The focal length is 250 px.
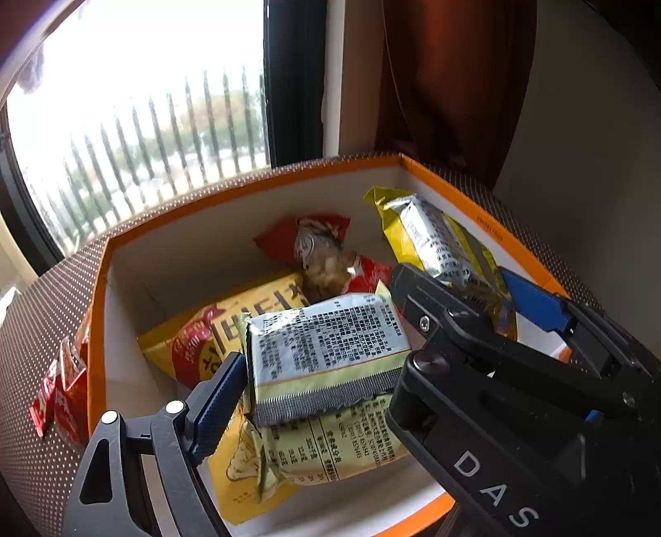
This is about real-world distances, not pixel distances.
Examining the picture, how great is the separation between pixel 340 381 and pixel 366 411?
16 mm

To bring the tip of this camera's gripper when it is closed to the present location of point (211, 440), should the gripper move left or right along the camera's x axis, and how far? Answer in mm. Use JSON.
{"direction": "left", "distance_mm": 41}

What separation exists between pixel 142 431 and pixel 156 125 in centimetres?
56.4

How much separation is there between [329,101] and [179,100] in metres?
0.308

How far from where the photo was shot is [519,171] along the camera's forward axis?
413mm

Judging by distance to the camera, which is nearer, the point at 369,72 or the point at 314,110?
the point at 369,72

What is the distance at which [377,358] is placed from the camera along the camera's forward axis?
0.338ft

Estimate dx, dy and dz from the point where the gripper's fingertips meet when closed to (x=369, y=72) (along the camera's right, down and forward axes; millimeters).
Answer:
(66, -441, 222)

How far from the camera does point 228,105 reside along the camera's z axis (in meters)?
0.405

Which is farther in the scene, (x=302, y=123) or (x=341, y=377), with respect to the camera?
(x=302, y=123)

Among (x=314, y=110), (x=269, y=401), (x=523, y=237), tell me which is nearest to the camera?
(x=269, y=401)

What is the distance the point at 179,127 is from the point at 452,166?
22.88 inches

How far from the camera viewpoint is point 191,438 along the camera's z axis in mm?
61

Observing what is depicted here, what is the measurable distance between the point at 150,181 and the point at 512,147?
776 millimetres

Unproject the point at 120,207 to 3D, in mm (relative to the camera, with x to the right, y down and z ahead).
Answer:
(-494, -187, 420)

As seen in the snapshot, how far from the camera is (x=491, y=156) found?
40.3 cm

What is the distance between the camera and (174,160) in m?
0.432

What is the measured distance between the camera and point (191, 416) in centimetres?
6.6

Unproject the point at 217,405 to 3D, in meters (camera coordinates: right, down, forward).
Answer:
(-0.041, 0.041, 0.076)

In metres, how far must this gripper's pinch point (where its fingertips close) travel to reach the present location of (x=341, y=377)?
0.030

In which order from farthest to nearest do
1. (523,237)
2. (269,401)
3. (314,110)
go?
(314,110) → (523,237) → (269,401)

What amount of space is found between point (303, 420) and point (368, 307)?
0.058 metres

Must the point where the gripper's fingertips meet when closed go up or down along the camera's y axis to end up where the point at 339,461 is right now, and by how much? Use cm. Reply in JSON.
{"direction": "down", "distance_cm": 3.7}

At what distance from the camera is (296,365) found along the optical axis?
0.103 m

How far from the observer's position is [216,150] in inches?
18.69

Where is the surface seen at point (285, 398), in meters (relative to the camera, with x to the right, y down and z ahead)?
(-0.020, 0.044, 0.096)
